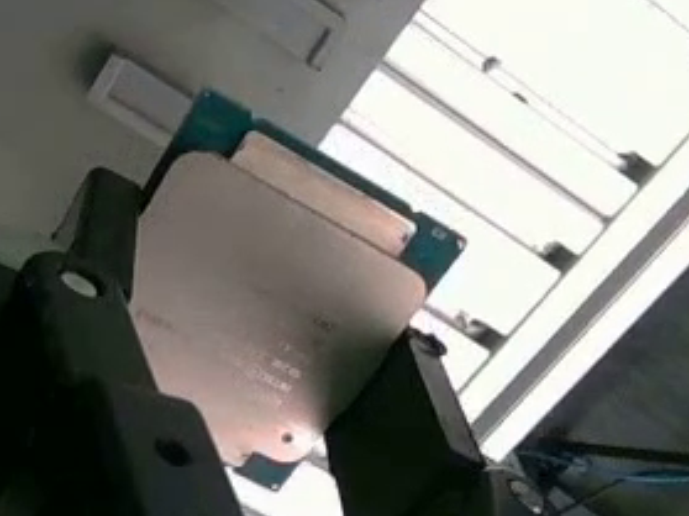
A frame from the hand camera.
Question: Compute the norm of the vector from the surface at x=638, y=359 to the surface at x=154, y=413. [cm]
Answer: 136.1

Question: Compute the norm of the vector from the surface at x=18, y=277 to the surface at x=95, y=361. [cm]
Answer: 2.0

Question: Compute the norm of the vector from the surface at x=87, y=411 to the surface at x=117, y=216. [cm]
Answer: 5.0

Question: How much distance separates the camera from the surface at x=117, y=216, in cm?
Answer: 12.9

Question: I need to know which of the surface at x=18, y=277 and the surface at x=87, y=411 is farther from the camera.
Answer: surface at x=18, y=277

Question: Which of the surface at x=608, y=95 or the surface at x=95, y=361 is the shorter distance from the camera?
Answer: surface at x=95, y=361

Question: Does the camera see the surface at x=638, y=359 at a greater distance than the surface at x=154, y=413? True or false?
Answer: true

